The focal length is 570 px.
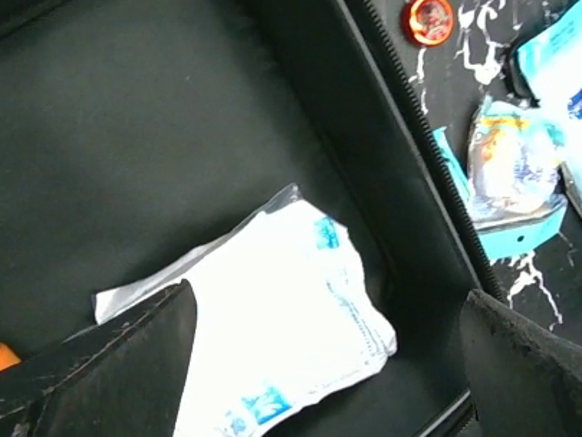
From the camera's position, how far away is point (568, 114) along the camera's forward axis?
304 millimetres

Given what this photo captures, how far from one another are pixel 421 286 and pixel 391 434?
0.07m

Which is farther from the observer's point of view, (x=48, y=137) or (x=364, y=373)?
(x=364, y=373)

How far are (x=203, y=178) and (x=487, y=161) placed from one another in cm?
14.7

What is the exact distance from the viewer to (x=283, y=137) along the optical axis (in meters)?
0.26

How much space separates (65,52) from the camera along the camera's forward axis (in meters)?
0.23

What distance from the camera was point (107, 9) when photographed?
8.93 inches

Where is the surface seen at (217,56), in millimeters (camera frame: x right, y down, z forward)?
(-31, -69, 243)

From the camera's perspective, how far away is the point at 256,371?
240mm

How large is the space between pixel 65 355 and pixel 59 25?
0.541ft

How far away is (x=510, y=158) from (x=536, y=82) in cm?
4.5

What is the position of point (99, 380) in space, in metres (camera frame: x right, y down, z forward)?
(-0.031, 0.027, 0.094)

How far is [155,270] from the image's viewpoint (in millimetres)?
249

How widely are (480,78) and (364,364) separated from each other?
0.16 meters

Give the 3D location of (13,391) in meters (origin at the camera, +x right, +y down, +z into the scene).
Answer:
(-0.040, 0.025, 0.083)

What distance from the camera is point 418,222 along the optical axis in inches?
8.91

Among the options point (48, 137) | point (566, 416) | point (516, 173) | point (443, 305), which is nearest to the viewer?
point (566, 416)

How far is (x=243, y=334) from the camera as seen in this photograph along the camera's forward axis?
0.769 feet

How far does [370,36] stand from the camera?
18.3cm

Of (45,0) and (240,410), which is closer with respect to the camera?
(45,0)

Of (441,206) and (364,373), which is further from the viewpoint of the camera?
(364,373)

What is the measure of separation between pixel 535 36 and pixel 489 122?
0.06m

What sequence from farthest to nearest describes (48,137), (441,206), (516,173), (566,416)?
(516,173), (48,137), (441,206), (566,416)
